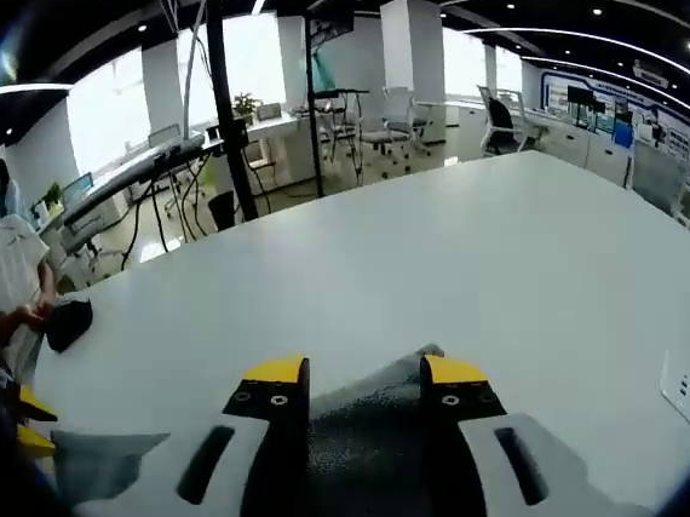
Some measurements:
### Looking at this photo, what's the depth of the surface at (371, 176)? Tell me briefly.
About 8.3 ft.

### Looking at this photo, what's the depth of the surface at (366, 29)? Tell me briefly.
About 10.3 ft.

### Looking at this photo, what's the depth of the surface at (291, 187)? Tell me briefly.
About 8.5 ft.

